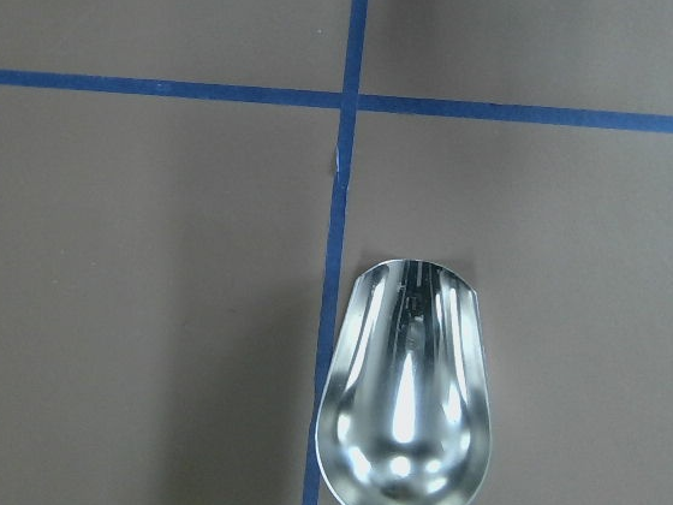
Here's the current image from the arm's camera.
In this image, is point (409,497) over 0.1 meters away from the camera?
Yes

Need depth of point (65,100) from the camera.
0.360 meters

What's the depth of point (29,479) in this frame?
0.377 meters

